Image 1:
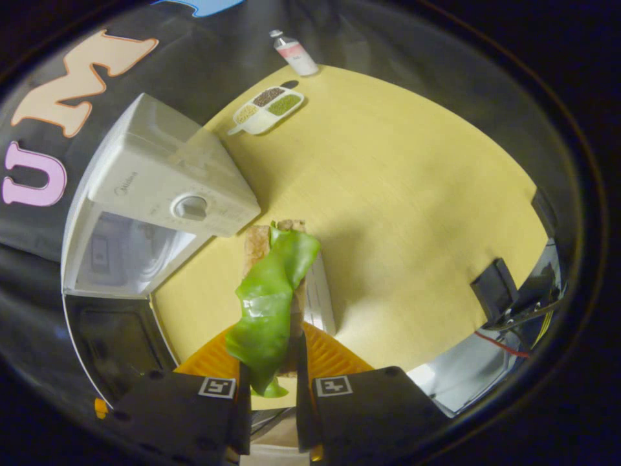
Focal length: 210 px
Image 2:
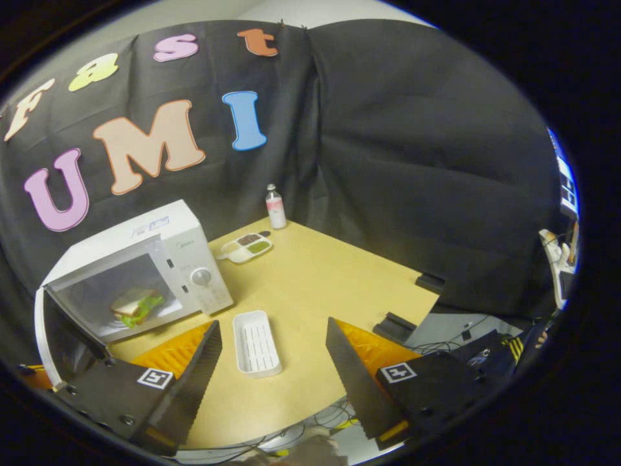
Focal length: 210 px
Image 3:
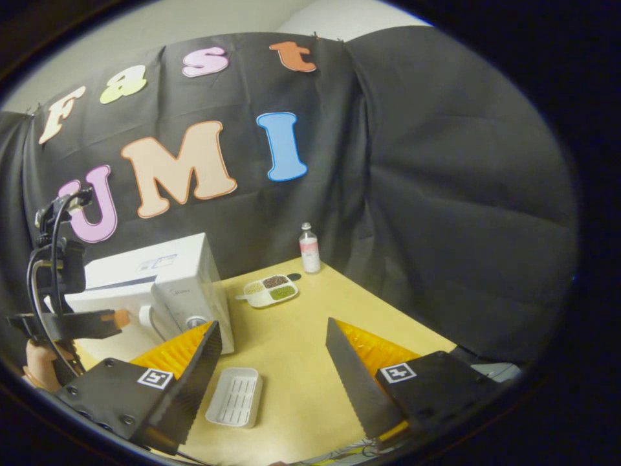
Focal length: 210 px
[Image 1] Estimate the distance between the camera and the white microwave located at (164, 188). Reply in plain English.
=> As far as I can tell, the white microwave located at (164, 188) is 17.9 centimeters from the camera.
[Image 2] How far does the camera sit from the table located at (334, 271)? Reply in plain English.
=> From where the picture was taken, the table located at (334, 271) is about 55.4 centimeters away.
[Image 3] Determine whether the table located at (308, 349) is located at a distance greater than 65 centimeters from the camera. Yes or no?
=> No.
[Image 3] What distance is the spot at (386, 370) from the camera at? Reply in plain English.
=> The range from the camera to the spot at (386, 370) is 7.0 centimeters.
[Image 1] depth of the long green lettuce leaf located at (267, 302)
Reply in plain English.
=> The long green lettuce leaf located at (267, 302) is at a depth of 10.1 centimeters.
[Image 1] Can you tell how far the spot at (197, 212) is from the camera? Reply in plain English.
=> As far as I can tell, the spot at (197, 212) is 22.5 centimeters from the camera.
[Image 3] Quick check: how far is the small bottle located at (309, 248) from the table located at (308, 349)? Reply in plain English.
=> In the real scene, the small bottle located at (309, 248) and the table located at (308, 349) are separated by 37.3 centimeters, point to point.
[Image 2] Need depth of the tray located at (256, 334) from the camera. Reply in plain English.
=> The tray located at (256, 334) sits 36.1 centimeters from the camera.
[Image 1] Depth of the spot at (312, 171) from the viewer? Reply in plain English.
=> The camera depth at the spot at (312, 171) is 32.6 centimeters.
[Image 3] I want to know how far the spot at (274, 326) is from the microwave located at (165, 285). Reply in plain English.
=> The distance separating the spot at (274, 326) and the microwave located at (165, 285) is roughly 30.5 centimeters.
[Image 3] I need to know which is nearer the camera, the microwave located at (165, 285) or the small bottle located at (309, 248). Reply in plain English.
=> Of the microwave located at (165, 285) and the small bottle located at (309, 248), the lower depth value goes to the microwave.
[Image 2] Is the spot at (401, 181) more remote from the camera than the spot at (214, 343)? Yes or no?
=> Yes.
